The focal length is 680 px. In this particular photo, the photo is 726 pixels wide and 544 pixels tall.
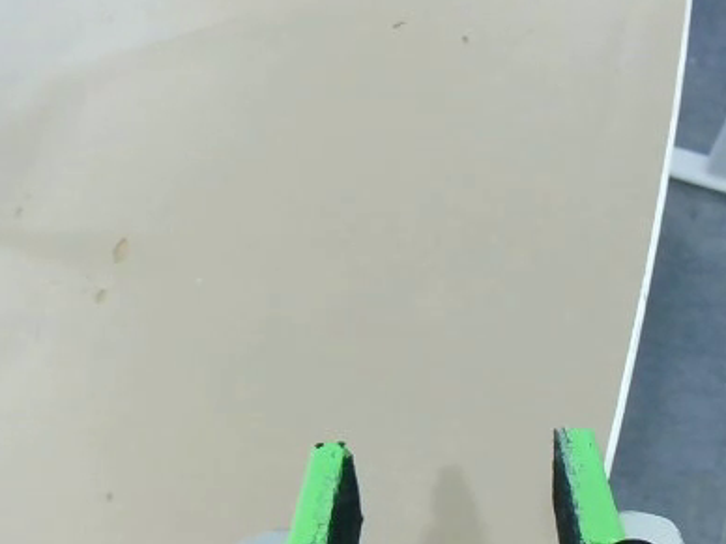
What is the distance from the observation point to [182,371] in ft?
0.89

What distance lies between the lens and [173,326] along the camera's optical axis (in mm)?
279

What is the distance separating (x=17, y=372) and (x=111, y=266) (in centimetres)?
7.0

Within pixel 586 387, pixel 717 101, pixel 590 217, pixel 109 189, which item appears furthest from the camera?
pixel 717 101

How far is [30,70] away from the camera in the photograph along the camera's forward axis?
1.188ft

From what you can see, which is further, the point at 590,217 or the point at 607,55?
the point at 607,55

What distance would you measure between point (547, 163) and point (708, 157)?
954 millimetres

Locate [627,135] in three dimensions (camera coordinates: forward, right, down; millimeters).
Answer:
(260, 107, -57)

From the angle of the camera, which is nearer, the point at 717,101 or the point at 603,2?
the point at 603,2

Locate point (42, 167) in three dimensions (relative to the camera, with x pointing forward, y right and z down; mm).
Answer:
(331, -171, -57)

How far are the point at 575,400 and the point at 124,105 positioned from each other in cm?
25.8

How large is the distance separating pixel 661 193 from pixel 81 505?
0.27 meters

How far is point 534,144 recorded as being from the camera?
268mm

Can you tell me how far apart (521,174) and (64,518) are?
242 millimetres

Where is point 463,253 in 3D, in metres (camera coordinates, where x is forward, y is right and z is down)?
(0.259, 0.038, -0.007)

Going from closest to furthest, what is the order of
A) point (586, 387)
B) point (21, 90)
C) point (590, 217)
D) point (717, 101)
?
point (586, 387)
point (590, 217)
point (21, 90)
point (717, 101)

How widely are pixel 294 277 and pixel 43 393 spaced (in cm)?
13.1

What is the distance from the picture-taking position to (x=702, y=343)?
103.8 cm

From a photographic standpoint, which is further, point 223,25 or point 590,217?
point 223,25

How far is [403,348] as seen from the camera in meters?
0.25

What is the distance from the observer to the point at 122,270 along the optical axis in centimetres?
29.5

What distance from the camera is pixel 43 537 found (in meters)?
0.26

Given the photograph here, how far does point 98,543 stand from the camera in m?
0.26
